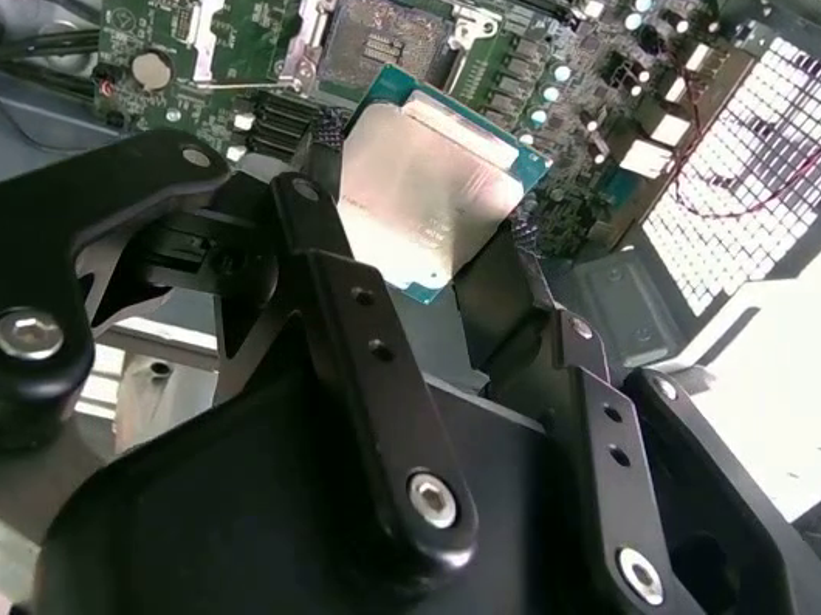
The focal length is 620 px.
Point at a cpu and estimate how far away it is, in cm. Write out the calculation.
Location: (423, 197)
Edge pixels: (344, 140), (491, 236)
Size in the image = sqrt((491 - 344)^2 + (236 - 140)^2) = 176 px
Physical size ≈ 4.3 cm
Distance from the camera = focal length * physical size / size in the image = 620 * 4.3 / 176 = 15.1 cm
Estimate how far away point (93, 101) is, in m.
0.342
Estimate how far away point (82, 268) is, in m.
0.080
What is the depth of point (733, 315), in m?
0.249
